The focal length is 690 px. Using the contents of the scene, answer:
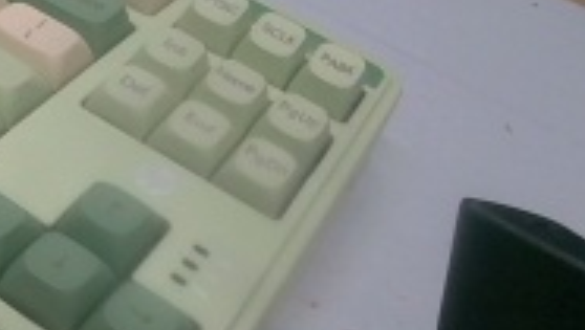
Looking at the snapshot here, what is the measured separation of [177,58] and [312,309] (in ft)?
0.25

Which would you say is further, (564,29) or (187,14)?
(564,29)

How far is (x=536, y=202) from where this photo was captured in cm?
26.5

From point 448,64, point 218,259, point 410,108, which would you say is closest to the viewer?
point 218,259

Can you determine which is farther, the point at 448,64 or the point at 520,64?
the point at 520,64

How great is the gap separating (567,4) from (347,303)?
0.956 feet

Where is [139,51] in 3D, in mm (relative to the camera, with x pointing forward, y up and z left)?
(184, 31, 41)

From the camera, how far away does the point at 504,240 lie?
94 millimetres

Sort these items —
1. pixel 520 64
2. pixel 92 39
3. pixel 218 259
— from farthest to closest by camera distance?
pixel 520 64 → pixel 92 39 → pixel 218 259

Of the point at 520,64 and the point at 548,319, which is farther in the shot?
the point at 520,64

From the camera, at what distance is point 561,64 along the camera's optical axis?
0.36 metres

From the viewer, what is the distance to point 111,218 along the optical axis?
0.14 m

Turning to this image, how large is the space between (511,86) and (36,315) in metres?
0.25

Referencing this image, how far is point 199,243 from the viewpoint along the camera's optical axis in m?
0.15

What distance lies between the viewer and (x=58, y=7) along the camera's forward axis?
0.599ft

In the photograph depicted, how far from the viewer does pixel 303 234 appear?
0.17 meters

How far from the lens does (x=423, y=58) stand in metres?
0.32

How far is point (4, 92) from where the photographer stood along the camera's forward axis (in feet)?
0.51

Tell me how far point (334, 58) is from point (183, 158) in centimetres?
5.9

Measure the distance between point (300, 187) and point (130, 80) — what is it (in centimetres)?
5.1

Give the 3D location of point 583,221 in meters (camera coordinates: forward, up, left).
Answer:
(0.269, -0.021, -0.101)

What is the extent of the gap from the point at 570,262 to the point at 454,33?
0.896 ft

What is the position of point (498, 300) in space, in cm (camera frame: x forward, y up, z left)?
(9.4, -1.8, -2.6)
